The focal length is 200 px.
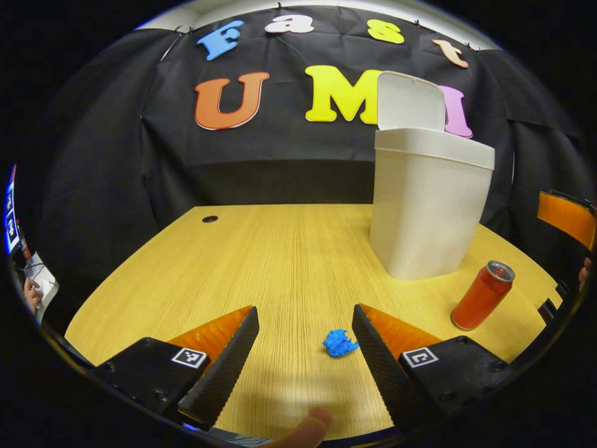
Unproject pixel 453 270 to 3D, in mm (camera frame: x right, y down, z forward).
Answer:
(259, 88, 252)

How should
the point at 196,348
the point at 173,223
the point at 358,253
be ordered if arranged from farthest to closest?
the point at 173,223
the point at 358,253
the point at 196,348

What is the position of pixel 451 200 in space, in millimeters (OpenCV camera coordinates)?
(194, -36, 198)

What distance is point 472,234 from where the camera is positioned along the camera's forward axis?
21.8cm

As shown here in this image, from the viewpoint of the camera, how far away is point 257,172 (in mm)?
645

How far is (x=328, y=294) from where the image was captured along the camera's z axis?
246 mm

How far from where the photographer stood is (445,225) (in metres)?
0.215

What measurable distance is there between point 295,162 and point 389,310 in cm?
55.9

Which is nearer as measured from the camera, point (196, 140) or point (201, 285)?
point (201, 285)

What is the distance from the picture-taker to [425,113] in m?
0.304

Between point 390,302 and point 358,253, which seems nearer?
point 390,302

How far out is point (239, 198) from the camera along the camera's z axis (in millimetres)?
681

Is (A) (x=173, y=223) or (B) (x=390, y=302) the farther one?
(A) (x=173, y=223)

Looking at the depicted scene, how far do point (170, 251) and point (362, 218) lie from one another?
0.457 metres

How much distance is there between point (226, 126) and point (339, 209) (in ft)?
1.670

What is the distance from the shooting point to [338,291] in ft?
0.823

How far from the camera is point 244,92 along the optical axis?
545mm

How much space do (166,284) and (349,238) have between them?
1.156ft

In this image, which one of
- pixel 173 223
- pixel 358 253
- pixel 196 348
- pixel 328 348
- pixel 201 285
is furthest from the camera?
pixel 173 223

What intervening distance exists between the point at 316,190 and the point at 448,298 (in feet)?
1.764

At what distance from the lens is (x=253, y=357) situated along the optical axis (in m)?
0.154

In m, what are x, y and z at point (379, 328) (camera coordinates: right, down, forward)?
(0.049, 0.073, 0.099)

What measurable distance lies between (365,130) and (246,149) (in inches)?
16.33
